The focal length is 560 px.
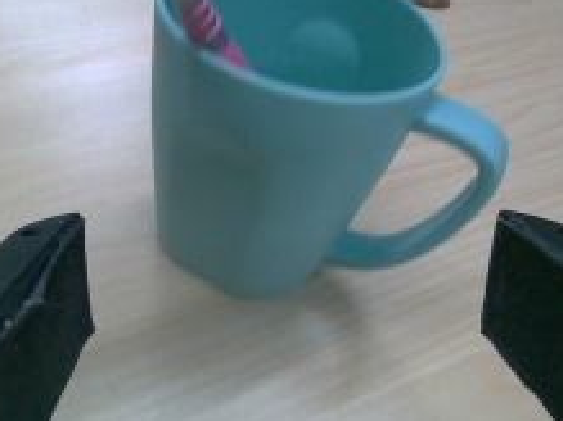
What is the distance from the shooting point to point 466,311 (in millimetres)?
237

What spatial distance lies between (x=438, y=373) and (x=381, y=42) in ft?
0.403

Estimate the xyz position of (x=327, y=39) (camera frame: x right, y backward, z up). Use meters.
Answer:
(0.017, -0.211, 0.064)

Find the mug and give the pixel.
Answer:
(294, 121)

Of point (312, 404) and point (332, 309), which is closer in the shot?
point (312, 404)

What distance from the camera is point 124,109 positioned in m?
0.270

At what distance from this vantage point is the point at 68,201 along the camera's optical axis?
0.223 meters

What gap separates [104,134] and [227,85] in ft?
0.430

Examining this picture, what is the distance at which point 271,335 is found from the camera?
0.206 m

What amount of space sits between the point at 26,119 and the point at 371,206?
16.5 centimetres

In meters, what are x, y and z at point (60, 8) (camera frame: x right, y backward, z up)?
(-0.130, -0.316, 0.118)

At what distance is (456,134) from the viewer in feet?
0.526

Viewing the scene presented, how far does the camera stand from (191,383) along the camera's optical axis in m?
0.185

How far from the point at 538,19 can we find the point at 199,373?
1.369ft

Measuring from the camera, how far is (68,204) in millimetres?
222

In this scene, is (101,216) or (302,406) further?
(101,216)

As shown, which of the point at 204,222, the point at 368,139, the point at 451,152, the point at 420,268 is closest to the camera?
the point at 368,139

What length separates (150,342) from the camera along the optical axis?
19.1cm
